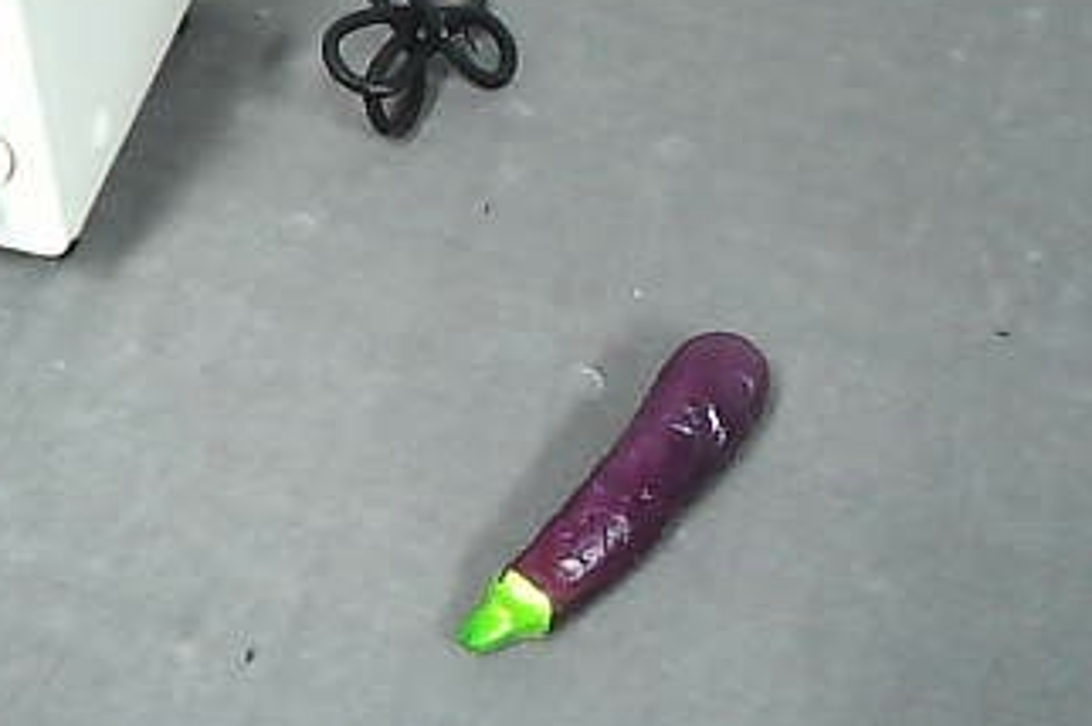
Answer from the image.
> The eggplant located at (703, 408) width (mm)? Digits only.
34
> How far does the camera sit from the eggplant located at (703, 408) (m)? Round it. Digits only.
0.56
